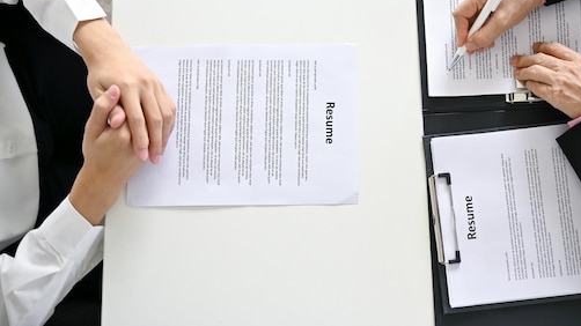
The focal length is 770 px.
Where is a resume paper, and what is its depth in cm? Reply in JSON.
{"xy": [255, 126], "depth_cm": 97.4}
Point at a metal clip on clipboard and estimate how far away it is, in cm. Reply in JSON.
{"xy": [443, 219], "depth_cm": 96.8}
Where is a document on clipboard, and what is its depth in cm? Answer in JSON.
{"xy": [517, 221], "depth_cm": 97.0}
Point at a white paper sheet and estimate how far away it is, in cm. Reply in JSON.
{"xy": [541, 26], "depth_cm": 101.3}
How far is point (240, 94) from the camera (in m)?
0.977
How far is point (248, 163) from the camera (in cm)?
97.0
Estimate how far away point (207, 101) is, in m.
0.976
